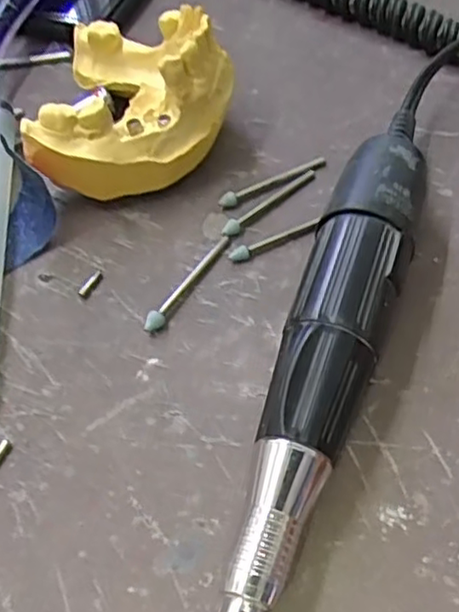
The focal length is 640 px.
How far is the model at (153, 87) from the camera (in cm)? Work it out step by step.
Edges: (20, 122), (224, 122)
Physical size ≈ 6.7 cm
Size in the image = 224 - 20 = 204 px
Distance = focal length * physical size / size in the image = 640 * 6.7 / 204 = 21.0 cm
